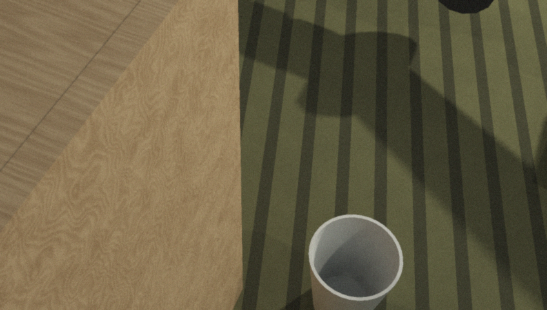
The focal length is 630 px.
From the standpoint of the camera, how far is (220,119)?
390mm

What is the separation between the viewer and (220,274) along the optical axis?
54.3 cm

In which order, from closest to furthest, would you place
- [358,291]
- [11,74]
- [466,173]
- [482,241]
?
[11,74]
[358,291]
[482,241]
[466,173]

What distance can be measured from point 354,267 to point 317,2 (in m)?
0.438

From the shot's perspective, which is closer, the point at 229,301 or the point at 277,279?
the point at 229,301

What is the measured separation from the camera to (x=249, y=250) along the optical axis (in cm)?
69.2

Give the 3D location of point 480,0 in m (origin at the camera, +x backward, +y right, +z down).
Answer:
(-0.777, 0.256, -0.191)

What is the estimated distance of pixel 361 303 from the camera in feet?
1.827

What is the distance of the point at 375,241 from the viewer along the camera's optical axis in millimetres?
610

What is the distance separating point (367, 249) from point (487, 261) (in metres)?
0.160

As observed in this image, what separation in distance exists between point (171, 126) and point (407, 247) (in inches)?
17.65

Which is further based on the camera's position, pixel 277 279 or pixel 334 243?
pixel 277 279

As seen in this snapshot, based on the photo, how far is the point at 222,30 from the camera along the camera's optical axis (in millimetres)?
338

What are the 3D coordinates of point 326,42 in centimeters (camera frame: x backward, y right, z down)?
(-88.1, 7.4, -15.7)

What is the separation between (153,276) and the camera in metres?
0.371

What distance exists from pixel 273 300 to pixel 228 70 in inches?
13.92

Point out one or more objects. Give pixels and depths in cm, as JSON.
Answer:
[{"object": "cup", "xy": [353, 263], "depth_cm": 65.4}]

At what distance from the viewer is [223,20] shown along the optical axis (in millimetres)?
335
